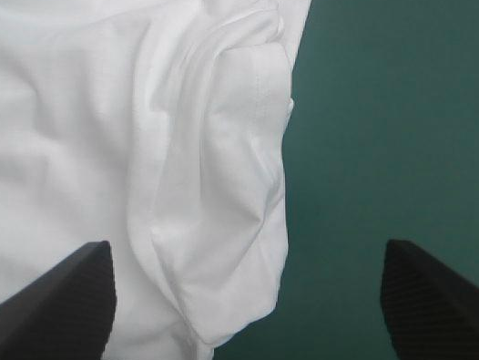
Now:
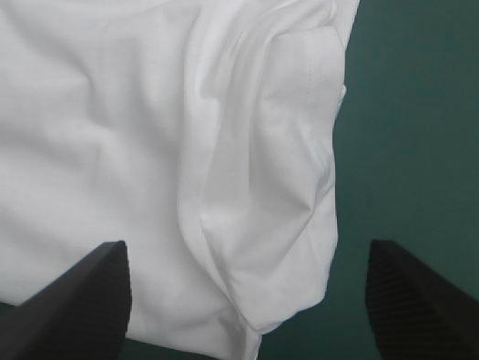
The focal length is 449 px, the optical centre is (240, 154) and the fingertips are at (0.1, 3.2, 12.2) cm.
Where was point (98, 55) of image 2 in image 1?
[45, 66]
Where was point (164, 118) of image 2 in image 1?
[113, 131]
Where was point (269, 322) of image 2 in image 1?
[220, 335]
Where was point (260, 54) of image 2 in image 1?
[209, 68]
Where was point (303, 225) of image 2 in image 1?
[253, 236]
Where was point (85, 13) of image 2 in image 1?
[31, 23]
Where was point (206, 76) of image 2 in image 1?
[155, 89]
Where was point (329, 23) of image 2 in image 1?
[276, 39]
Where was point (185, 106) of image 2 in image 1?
[134, 119]
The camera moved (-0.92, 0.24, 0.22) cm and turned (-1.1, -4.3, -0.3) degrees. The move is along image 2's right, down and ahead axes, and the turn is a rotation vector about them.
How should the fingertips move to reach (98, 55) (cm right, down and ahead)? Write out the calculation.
Same point in image 1: (45, 66)
Lens distortion: small
Corrected for the turn = (45, 66) rotated by (1.1, 4.3, 0.3) degrees = (84, 59)
Disparity in x = 84 - 98 = -14 px
Pixels from centre = 84 - 240 = -156 px
Depth = (focal length · move right - pixels from centre · move ahead) / disparity = (449 · (-0.92) - (-156) · 0.22) / (-14) = (-413.08 - (-34.32)) / (-14) = -378.76 / (-14) = 27.1 cm
Right of the camera = (x - centre x) · depth / focal length = (98 - 240) · 27.1 / 449 = -8.6 cm
Down from the camera = (y - centre y) · depth / focal length = (55 - 154) · 27.1 / 449 = -6.0 cm
Offset = (right, down, depth) - fingertips = (-8.6, -6.0, 27.1) - (0.1, 3.2, 12.2) = (-8.7, -9.2, 14.9) cm
Would the fingertips close on that exact spot? no
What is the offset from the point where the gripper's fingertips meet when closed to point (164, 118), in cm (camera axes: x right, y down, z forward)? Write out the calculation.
Same point in image 1: (113, 131)
Lens distortion: small
Corrected for the turn = (113, 131) rotated by (1.1, 4.3, 0.3) degrees = (149, 122)
Disparity in x = 149 - 164 = -15 px
Pixels from centre = 149 - 240 = -91 px
Depth = (focal length · move right - pixels from centre · move ahead) / disparity = (449 · (-0.92) - (-91) · 0.22) / (-15) = (-413.08 - (-20.02)) / (-15) = -393.06 / (-15) = 26.2 cm
Right of the camera = (x - centre x) · depth / focal length = (164 - 240) · 26.2 / 449 = -4.4 cm
Down from the camera = (y - centre y) · depth / focal length = (118 - 154) · 26.2 / 449 = -2.1 cm
Offset = (right, down, depth) - fingertips = (-4.4, -2.1, 26.2) - (0.1, 3.2, 12.2) = (-4.5, -5.3, 14.0) cm
Would the fingertips close on that exact spot? no
